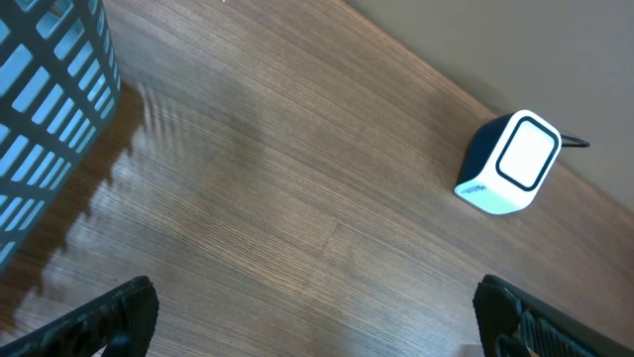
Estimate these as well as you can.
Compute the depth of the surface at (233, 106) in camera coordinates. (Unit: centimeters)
37.8cm
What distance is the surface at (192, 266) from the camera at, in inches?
13.1in
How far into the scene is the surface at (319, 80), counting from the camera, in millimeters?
420mm
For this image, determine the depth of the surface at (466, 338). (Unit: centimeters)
42.1cm
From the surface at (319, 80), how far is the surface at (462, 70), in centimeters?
22.2cm
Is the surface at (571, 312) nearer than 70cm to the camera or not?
Yes
